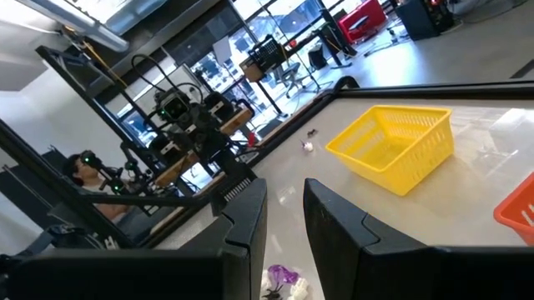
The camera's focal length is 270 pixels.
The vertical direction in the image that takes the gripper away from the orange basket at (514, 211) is up.
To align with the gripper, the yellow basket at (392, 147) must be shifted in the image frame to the left.
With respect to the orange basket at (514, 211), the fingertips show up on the left side of the frame.
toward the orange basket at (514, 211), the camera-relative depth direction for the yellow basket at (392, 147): closer
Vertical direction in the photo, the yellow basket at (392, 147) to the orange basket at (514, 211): down.
